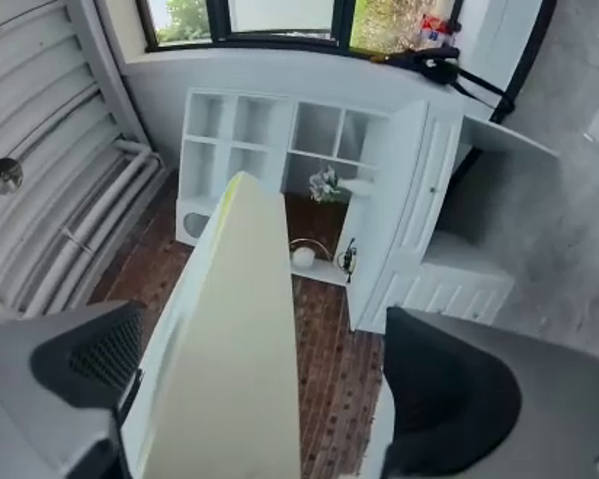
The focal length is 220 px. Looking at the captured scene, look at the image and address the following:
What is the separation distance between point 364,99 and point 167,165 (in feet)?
6.168

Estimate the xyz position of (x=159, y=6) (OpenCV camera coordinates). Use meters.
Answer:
(-0.962, -1.689, 0.836)

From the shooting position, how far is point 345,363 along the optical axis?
4.260 ft

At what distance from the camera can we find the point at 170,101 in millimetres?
1237

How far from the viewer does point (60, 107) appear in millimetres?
777

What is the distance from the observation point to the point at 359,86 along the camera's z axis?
1.019 m

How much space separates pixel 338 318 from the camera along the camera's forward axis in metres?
1.433

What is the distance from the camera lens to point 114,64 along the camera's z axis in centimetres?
92.3

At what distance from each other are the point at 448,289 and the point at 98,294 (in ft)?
7.087

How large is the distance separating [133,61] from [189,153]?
2.966 ft

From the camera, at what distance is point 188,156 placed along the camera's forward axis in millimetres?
1159

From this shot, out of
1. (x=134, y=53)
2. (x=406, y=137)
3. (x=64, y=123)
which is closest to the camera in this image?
(x=406, y=137)

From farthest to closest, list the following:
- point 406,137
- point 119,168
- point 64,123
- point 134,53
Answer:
1. point 119,168
2. point 134,53
3. point 64,123
4. point 406,137

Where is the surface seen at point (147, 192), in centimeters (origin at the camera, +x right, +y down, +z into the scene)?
(-134.6, -38.2, 162.6)

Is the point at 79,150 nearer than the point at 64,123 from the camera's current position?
No

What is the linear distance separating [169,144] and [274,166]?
125.7 centimetres

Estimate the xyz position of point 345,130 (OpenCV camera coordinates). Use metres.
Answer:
(0.307, -0.670, 1.276)

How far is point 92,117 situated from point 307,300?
85.47 inches

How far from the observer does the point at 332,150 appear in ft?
4.706

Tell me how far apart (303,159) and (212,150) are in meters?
0.698

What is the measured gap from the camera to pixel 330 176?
3.698 feet

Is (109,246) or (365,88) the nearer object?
(365,88)

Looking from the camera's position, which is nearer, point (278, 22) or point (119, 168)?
point (278, 22)
